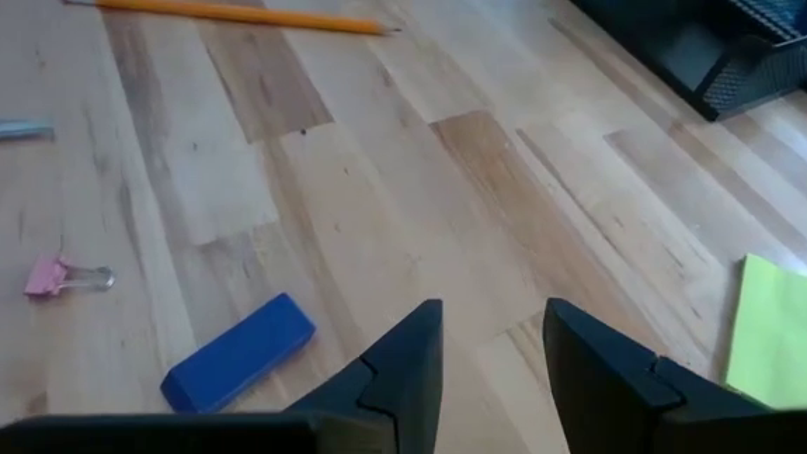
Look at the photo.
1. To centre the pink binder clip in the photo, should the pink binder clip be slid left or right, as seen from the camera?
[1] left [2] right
2
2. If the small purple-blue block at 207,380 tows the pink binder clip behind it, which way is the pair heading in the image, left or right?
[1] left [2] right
2
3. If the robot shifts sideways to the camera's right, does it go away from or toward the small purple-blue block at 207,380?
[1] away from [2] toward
1
